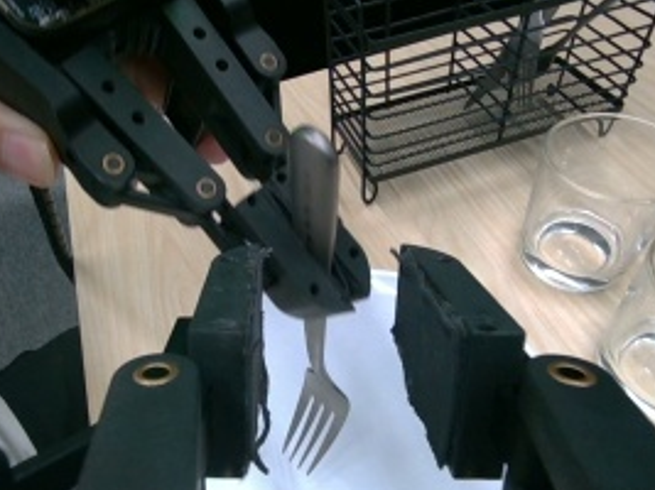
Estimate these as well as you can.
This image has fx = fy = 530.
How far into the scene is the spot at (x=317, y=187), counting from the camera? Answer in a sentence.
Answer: The camera's distance to the spot at (x=317, y=187) comes out to 11.9 cm.
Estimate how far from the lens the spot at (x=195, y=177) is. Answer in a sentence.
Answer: The camera's distance to the spot at (x=195, y=177) comes out to 12.8 cm.
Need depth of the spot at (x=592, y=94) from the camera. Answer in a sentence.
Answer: The camera's distance to the spot at (x=592, y=94) comes out to 45.6 cm.
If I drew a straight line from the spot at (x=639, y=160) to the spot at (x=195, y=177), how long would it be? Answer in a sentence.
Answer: The 3D distance between the spot at (x=639, y=160) and the spot at (x=195, y=177) comes to 29.0 cm.
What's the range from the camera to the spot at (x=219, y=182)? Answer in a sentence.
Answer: The spot at (x=219, y=182) is at a depth of 13.1 cm.
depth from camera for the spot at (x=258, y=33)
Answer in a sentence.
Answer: The distance between the lens and the spot at (x=258, y=33) is 14.9 cm.
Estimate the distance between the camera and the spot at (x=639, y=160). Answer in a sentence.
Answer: The distance between the lens and the spot at (x=639, y=160) is 32.4 cm.
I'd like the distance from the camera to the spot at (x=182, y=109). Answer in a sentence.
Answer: In camera coordinates, the spot at (x=182, y=109) has a depth of 17.2 cm.
